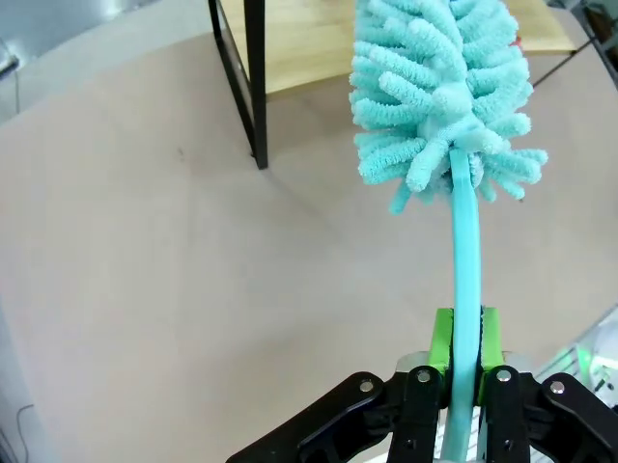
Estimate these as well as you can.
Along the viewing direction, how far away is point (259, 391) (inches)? Its depth is about 14.3 in.
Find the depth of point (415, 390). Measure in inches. The camera is 3.9 in from point (415, 390).
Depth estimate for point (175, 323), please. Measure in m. Roughly 0.342 m.
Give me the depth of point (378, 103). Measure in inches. Point (378, 103) sits about 5.5 in away.
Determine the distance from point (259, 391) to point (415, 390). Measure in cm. Just about 30.3 cm.
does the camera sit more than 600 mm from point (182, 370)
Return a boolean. False
